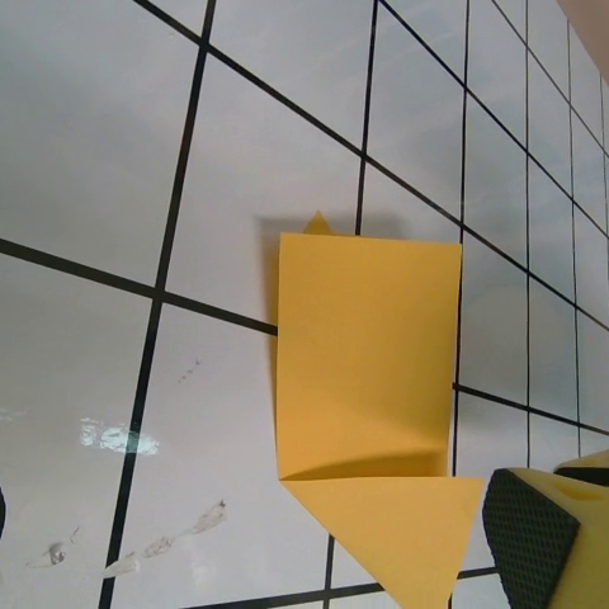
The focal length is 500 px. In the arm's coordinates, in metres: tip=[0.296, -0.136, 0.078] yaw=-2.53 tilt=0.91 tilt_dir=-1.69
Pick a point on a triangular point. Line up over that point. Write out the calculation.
Triangular point: pixel (404, 527)
Spot straight below the gripper: (85, 453)
Offset right in the picture ≈ 0.148 m
Offset up in the picture ≈ -0.043 m
Picture right, in the arm's axes = (cos(yaw), sin(yaw)) = (cos(-2.53), sin(-2.53)) = (-0.819, -0.574)
Picture up, in the arm's axes = (-sin(yaw), cos(yaw)) = (0.574, -0.819)
Move = offset right × picture right + offset up × picture up = 0.148 × (-0.819, -0.574) + (-0.043) × (0.574, -0.819) = (-0.146, -0.050) m
Goal = tip + move = (0.296, -0.136) + (-0.146, -0.050) = (0.150, -0.186) m
Length of the move = √((-0.146)² + (-0.050)²) = 0.154 m
Lined up before moving (within 0.02 m)? 0.154 ≥ 0.02, so no
